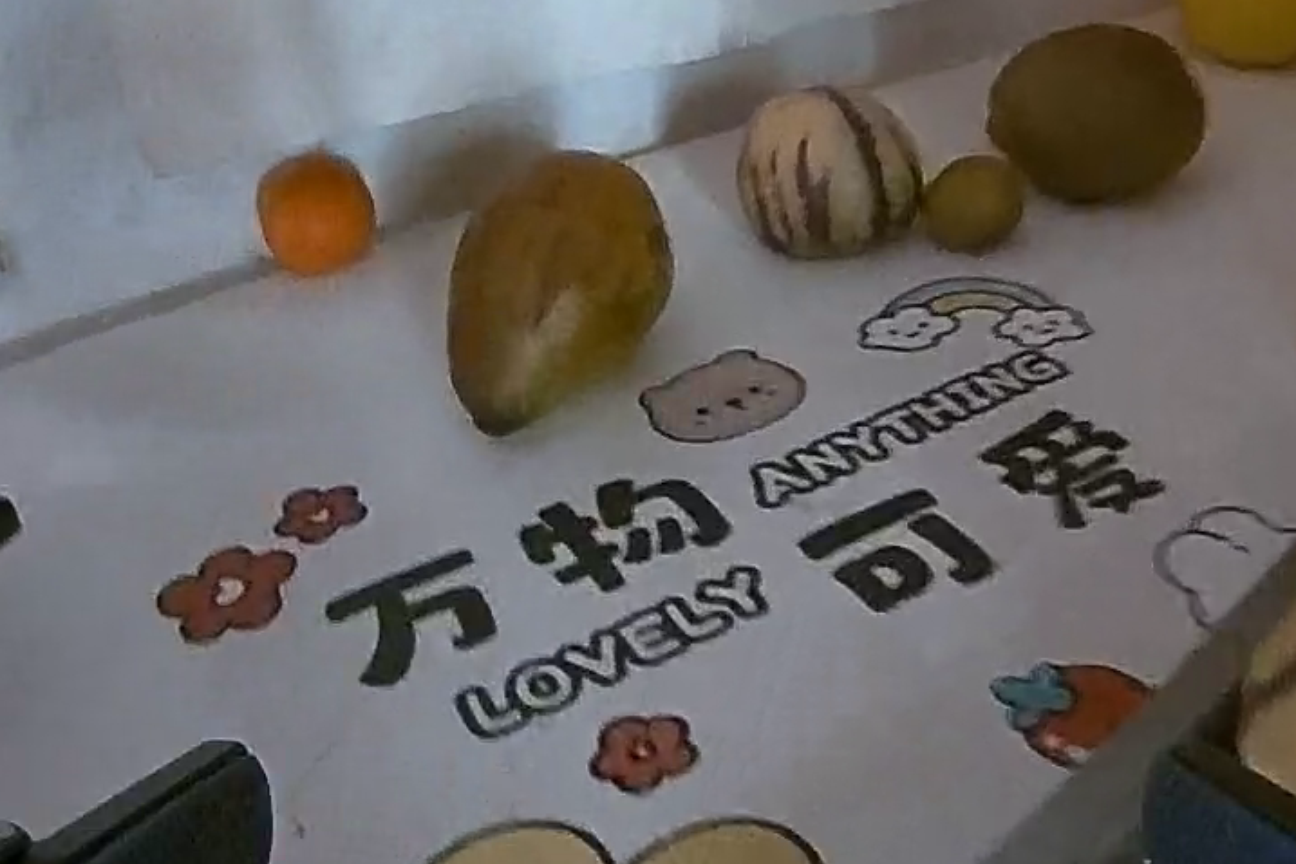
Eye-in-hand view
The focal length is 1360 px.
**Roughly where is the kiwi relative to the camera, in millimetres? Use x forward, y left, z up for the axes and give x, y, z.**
(375, -115, 91)

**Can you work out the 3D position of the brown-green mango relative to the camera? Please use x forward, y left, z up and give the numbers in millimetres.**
(310, 34, 33)

